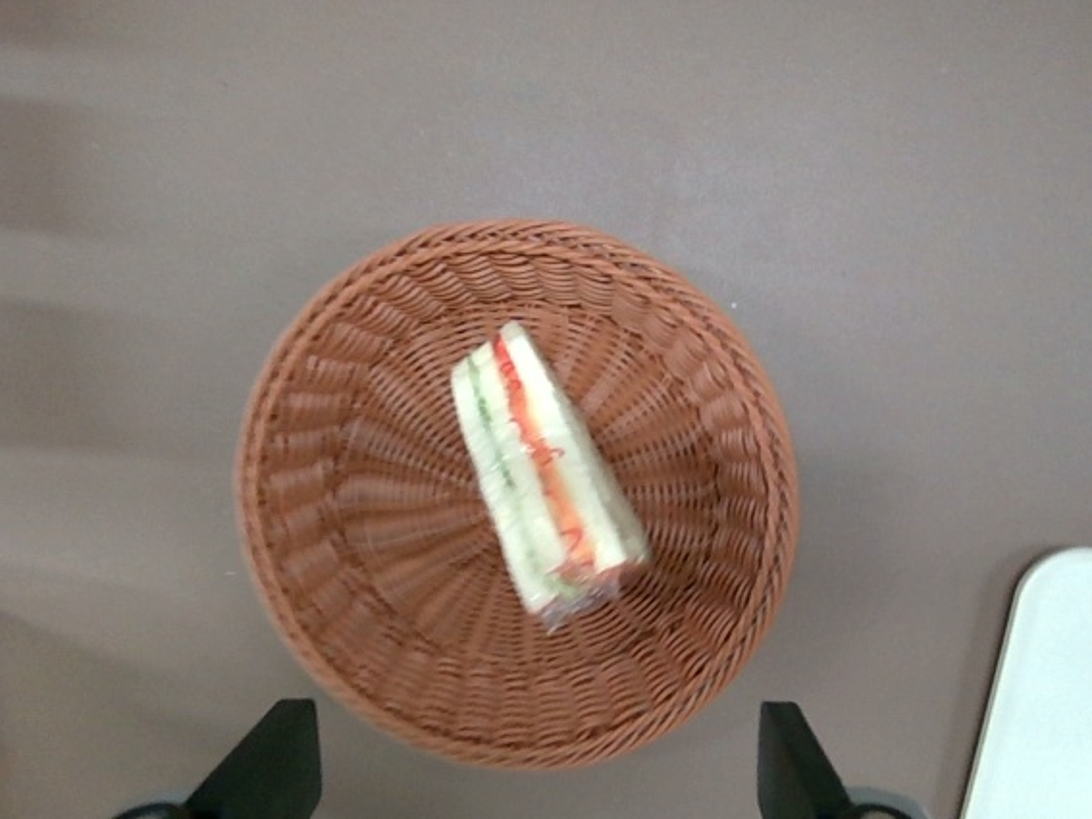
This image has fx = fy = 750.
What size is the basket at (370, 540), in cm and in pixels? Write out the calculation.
Physical span ≈ 28.9 cm
Opposite edges: (241, 513), (796, 476)
Apparent span = √((796 - 241)² + (513 - 476)²) = 556 px
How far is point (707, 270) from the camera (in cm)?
41.0
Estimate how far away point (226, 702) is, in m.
0.477
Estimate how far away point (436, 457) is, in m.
0.421
